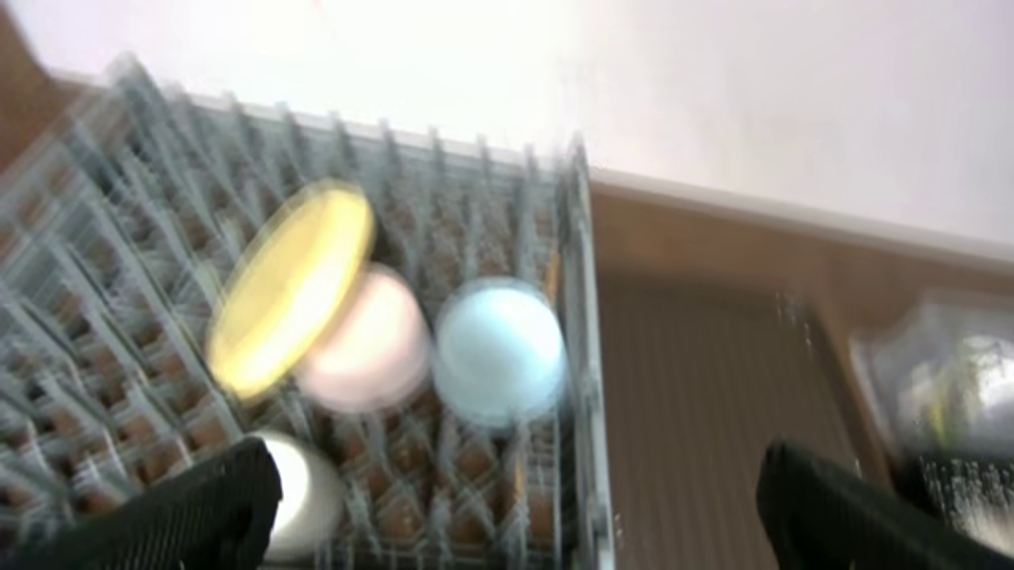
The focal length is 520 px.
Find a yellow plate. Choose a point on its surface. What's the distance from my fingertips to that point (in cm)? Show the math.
Where the fingertips would meet: at (505, 467), depth ≈ 9.5 cm
Yellow plate: at (293, 276), depth ≈ 37.6 cm
Forward = object depth − fingertip depth = 37.6 − 9.5 = 28.1 cm
Right of the fingertips ≈ -15.8 cm
Down from the fingertips ≈ -4.1 cm
Distance = √(forward² + right² + down²) = √(28.1² + (-15.8)² + (-4.1)²) = 32.5 cm
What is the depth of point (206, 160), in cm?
56.5
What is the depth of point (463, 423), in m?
0.45
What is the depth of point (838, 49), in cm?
55.1
